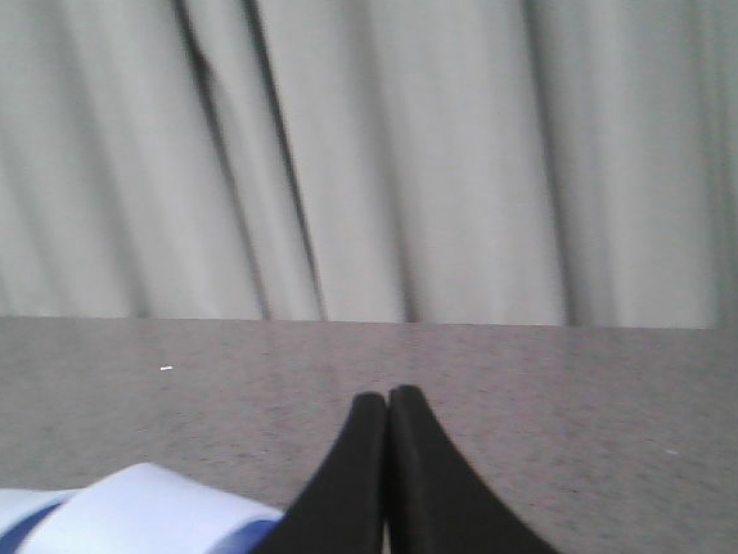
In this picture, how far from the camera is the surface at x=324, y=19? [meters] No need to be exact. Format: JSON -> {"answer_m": 0.59}
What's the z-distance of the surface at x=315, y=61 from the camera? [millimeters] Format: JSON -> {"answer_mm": 605}
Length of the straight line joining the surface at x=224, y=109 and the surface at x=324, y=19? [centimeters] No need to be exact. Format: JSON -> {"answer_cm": 15}
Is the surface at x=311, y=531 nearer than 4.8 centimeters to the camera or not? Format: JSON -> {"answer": false}
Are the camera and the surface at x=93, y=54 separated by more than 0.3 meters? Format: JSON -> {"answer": true}
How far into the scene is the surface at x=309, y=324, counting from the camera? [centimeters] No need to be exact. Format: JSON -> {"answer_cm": 70}
